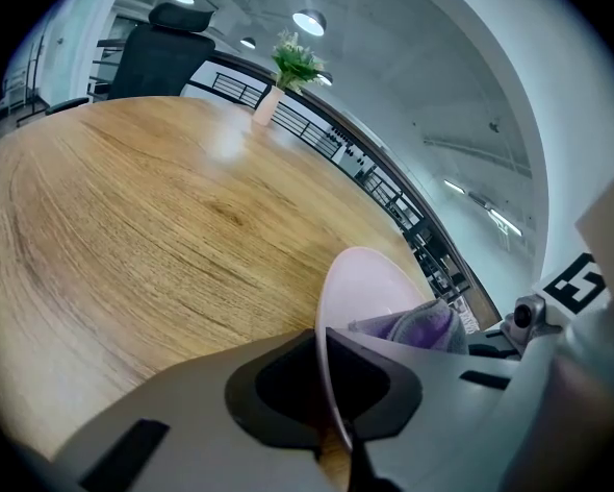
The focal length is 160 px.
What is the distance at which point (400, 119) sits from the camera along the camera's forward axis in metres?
3.690

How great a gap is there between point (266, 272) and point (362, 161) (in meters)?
6.202

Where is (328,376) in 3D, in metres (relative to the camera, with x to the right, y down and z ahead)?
(0.014, 0.089, 0.088)

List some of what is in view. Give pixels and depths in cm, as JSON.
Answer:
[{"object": "plate", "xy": [369, 286], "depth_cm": 18.0}]

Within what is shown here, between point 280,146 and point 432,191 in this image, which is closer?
point 280,146

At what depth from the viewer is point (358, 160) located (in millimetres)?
5065

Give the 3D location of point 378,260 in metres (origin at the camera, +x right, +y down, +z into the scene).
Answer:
(0.093, 0.018, 0.193)

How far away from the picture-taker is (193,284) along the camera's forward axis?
86 millimetres

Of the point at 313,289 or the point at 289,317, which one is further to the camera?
the point at 313,289

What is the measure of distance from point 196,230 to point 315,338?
119 mm

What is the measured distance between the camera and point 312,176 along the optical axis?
37.2cm

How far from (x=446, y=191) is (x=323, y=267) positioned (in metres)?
7.058

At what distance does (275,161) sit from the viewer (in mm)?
294

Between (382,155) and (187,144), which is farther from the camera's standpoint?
(382,155)

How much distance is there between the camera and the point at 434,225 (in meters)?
0.899

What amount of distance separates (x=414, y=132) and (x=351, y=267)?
614.4cm

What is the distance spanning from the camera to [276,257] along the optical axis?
0.143 metres

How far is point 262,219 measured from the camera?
16.5 centimetres
